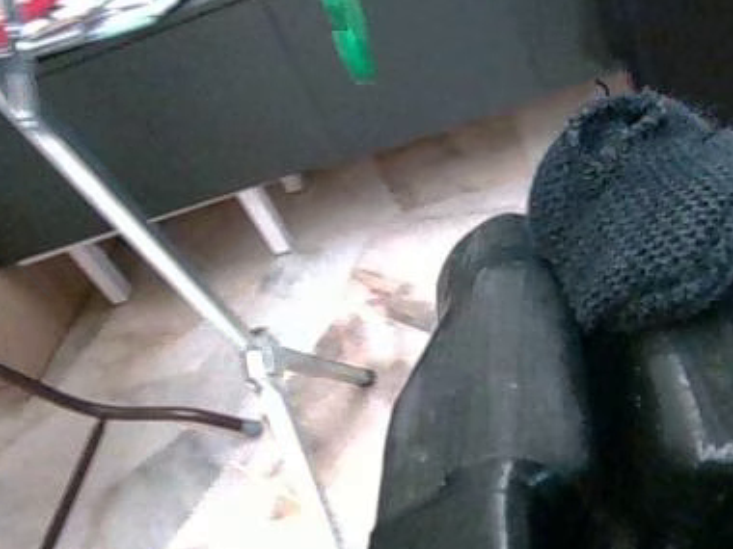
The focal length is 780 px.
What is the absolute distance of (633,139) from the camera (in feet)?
0.231

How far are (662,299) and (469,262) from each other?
0.065 ft

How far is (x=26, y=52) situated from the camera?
702 millimetres

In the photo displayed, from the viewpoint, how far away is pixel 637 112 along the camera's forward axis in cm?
7.3

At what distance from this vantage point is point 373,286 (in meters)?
1.540

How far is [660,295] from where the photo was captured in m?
0.060

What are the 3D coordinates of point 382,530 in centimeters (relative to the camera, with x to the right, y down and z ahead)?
(0.1, 2.1, 6.4)

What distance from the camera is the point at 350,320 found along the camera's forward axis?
1.495 m

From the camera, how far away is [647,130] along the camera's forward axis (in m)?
0.071

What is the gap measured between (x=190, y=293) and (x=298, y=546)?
45.1 cm

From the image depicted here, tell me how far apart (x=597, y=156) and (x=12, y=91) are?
0.715 metres

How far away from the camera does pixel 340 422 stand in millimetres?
1299

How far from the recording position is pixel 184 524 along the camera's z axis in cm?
126.5

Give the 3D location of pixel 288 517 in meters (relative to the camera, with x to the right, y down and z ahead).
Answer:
(-0.112, 0.356, 1.169)

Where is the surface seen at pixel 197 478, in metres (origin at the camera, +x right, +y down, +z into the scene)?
(-0.275, 0.338, 1.335)
